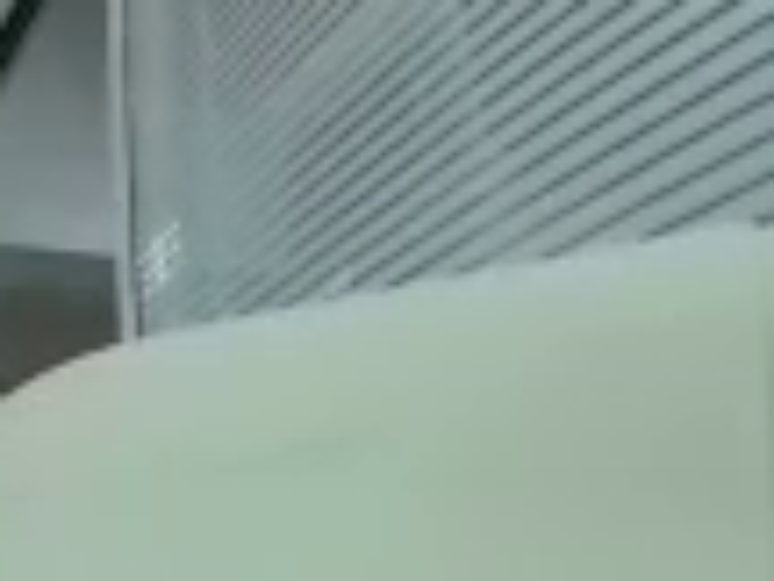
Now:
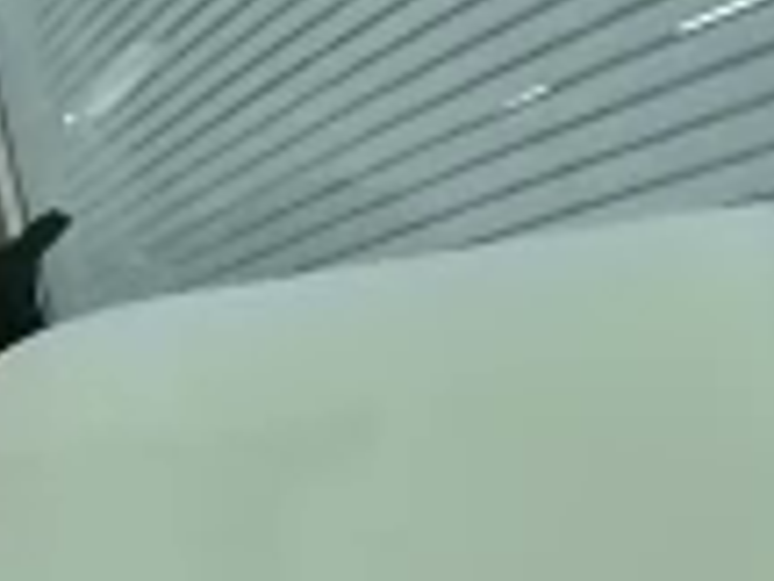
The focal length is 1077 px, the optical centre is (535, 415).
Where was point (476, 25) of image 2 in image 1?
hidden
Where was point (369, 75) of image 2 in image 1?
hidden
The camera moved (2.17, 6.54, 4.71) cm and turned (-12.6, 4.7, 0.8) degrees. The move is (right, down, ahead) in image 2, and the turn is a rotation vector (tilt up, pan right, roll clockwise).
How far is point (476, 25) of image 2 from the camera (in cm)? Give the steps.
In image 1: hidden, so can't triangulate
Depth: about 58.9 cm
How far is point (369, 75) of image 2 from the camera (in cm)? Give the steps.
In image 1: hidden, so can't triangulate
Depth: about 65.7 cm
